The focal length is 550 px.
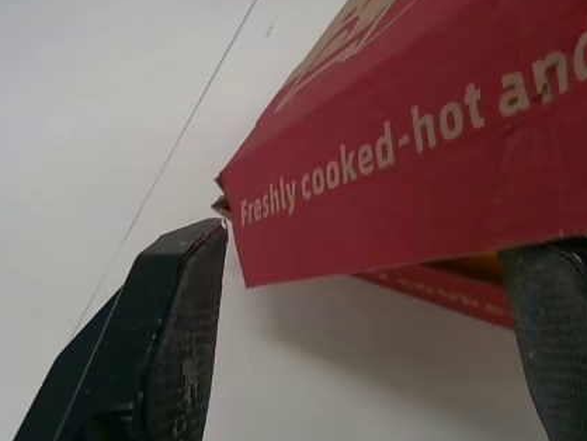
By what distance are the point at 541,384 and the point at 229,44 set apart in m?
0.307

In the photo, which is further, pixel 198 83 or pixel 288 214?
pixel 198 83

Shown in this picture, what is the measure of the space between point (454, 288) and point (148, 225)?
158mm

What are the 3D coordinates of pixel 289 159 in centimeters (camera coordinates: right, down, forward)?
(-0.1, -1.7, 15.2)

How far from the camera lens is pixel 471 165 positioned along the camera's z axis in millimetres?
89

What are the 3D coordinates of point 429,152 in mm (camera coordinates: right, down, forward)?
(24, -12, 99)

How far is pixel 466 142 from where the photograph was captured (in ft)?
0.294

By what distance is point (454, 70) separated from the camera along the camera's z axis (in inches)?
3.58

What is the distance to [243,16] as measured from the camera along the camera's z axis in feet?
1.194

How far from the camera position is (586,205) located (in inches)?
2.79

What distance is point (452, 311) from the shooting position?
0.622 ft

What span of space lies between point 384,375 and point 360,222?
83 mm

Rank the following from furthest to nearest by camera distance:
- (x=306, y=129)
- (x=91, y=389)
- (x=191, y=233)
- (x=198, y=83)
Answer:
(x=198, y=83) → (x=306, y=129) → (x=191, y=233) → (x=91, y=389)

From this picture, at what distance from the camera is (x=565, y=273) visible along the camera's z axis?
7.6 cm

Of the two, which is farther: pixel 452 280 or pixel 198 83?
pixel 198 83

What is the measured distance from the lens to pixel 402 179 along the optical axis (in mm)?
107

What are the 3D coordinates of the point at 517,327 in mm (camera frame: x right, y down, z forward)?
(39, 18, 95)

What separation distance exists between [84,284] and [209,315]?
0.640 feet

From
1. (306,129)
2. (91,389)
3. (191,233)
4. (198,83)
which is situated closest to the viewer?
(91,389)

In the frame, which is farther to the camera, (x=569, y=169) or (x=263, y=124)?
(x=263, y=124)

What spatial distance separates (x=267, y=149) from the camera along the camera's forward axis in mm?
165

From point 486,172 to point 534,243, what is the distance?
14mm

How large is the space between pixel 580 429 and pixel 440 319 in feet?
0.387
